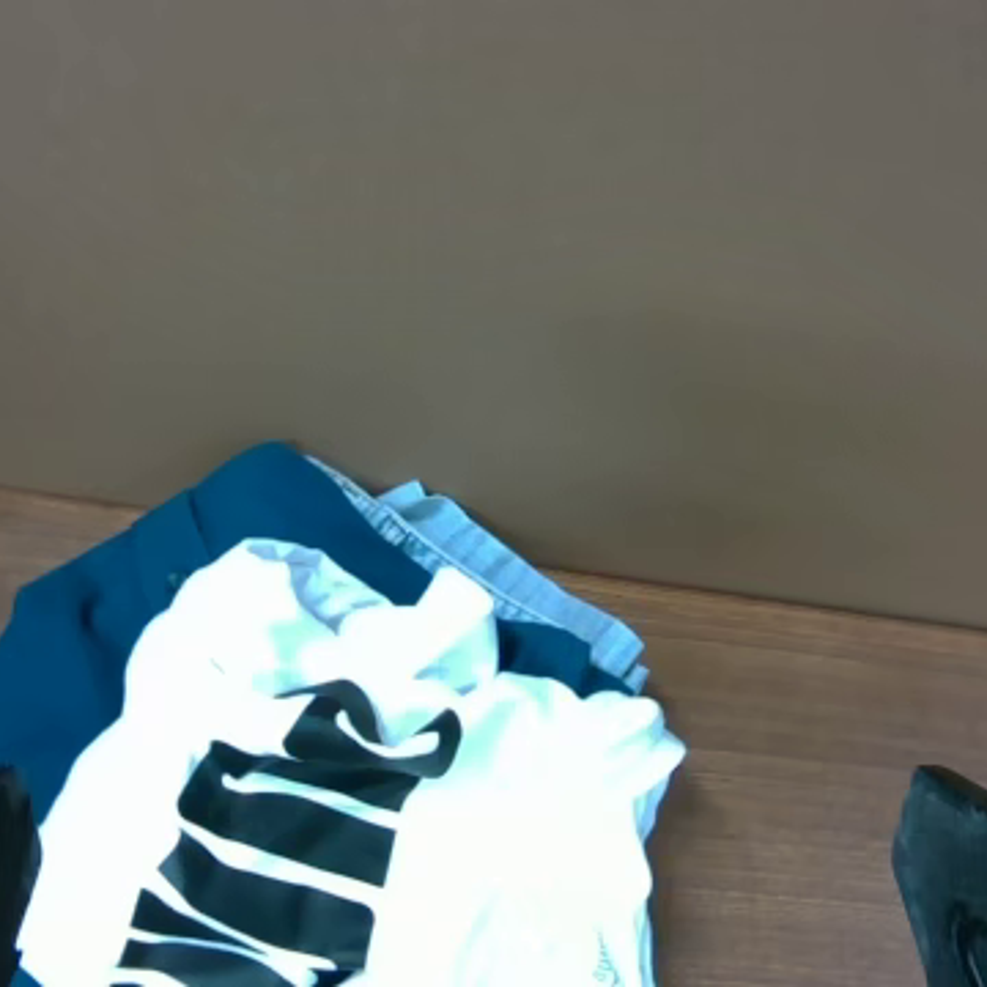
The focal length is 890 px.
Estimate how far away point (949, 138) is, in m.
0.28
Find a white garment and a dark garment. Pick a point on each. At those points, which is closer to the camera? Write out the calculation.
White garment: at (382, 826), depth ~ 33.2 cm
Dark garment: at (267, 497), depth ~ 42.1 cm
Comparison: 33.2 < 42.1
Closer: white garment
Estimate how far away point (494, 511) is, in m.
0.50
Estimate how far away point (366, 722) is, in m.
0.31
